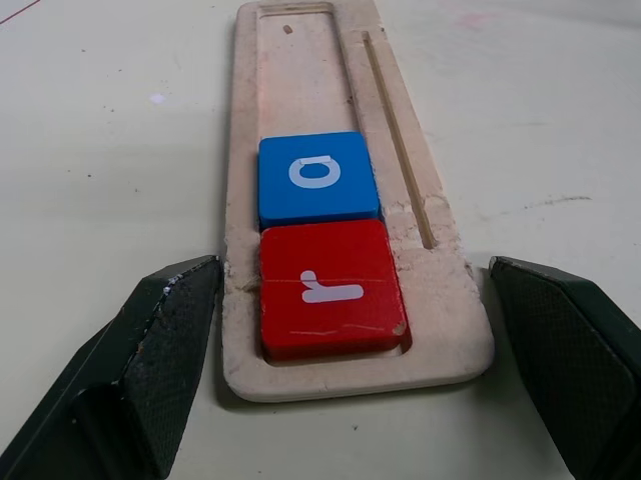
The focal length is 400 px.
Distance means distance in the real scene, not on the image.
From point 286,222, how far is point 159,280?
1.51 inches

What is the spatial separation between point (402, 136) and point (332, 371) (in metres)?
0.079

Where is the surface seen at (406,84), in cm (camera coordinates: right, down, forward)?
(3.5, -6.4, 15.9)

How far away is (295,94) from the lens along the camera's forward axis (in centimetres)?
15.0

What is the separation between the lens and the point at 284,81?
6.08 inches

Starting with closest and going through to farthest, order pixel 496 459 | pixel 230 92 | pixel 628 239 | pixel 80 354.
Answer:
1. pixel 80 354
2. pixel 496 459
3. pixel 628 239
4. pixel 230 92

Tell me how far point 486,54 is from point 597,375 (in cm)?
14.9

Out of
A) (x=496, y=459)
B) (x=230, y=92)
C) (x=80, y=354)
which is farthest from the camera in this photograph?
(x=230, y=92)

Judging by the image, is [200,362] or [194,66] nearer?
[200,362]

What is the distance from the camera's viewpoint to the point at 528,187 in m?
0.127

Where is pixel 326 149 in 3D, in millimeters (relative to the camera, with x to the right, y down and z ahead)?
(2, -27, 117)

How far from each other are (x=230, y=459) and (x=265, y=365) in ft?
0.070

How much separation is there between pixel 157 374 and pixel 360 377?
0.041 meters

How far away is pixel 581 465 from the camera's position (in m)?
0.068

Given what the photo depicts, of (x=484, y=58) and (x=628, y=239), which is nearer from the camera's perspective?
(x=628, y=239)

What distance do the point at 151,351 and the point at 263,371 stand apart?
2.8 cm

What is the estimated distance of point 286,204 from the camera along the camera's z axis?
10.5cm

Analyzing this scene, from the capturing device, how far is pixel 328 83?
6.03 inches

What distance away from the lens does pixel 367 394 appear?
3.61 inches

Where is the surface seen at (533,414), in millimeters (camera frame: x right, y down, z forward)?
(48, 39, 88)

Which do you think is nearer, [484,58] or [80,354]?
[80,354]

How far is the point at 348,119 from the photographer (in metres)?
0.141

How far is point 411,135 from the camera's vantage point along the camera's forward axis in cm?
12.8
